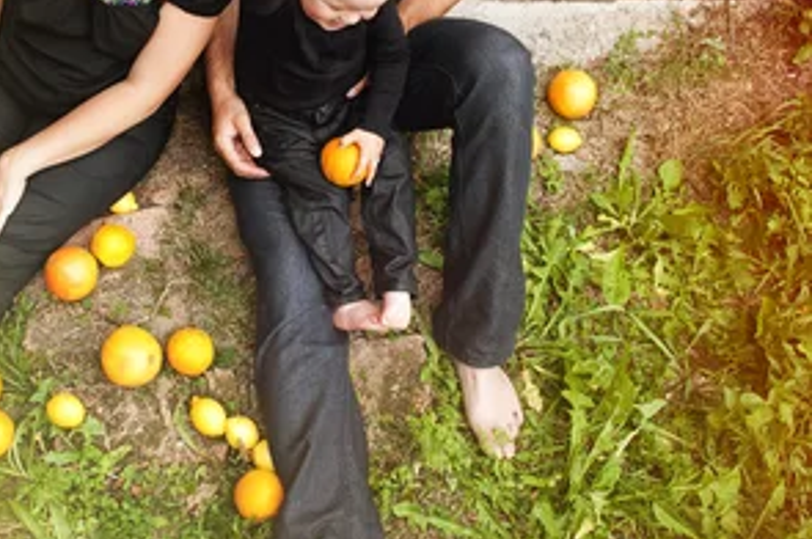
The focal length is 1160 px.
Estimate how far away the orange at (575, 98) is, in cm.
402.0
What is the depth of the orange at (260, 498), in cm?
311.1
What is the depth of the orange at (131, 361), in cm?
329.1
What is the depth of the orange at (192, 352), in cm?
334.6
